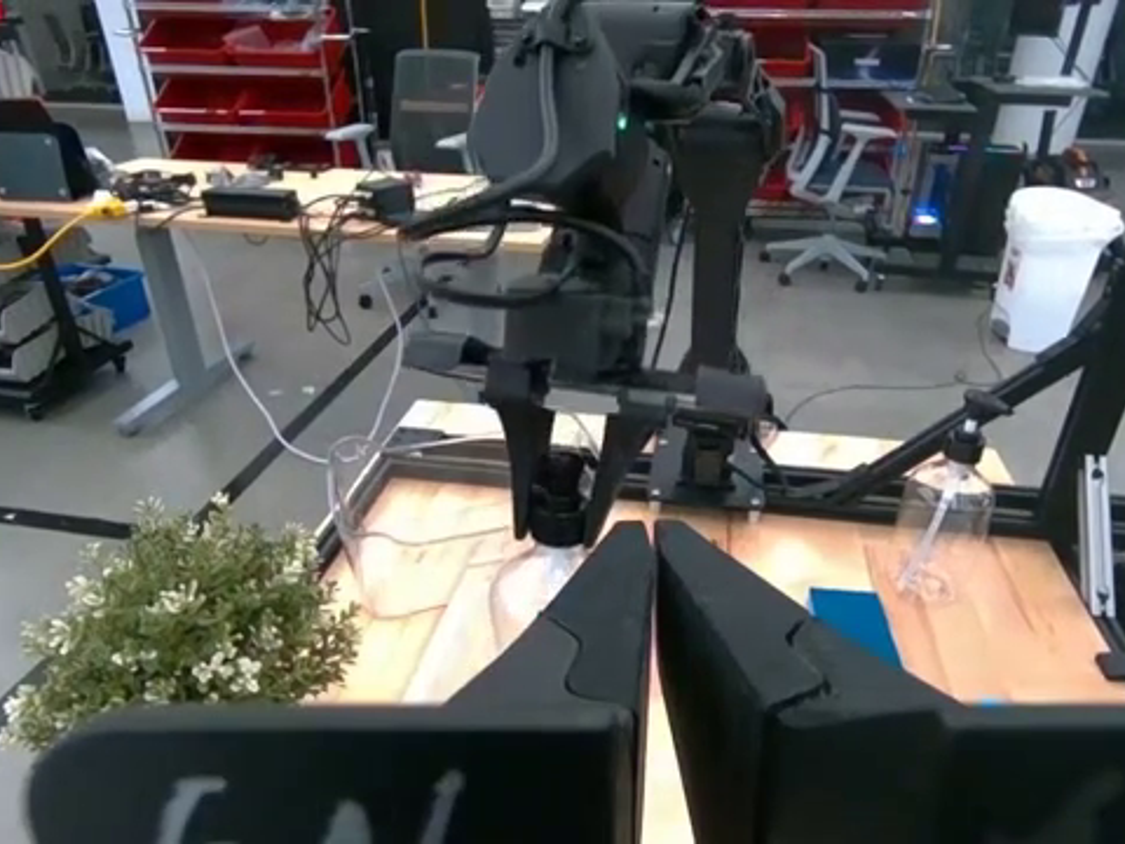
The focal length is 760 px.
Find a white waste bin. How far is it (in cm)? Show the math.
Position in the image: (1065, 223)
Opposite edges: (1006, 247), (1084, 290)
Size in pixels = sqrt((1084 - 1006)^2 + (290 - 247)^2) = 89 px
True size ≈ 34.0 cm
Distance = focal length * true size / size in pixels = 760 * 34.0 / 89 = 290.3 cm
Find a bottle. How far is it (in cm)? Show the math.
Position in the image: (945, 512)
Opposite edges: (926, 598), (972, 392)
Size in pixels = sqrt((972 - 926)^2 + (598 - 392)^2) = 211 px
True size ≈ 20.0 cm
Distance = focal length * true size / size in pixels = 760 * 20.0 / 211 = 72.0 cm
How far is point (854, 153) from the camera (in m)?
3.676
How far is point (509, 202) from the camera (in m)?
0.309
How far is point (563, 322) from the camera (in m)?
0.343
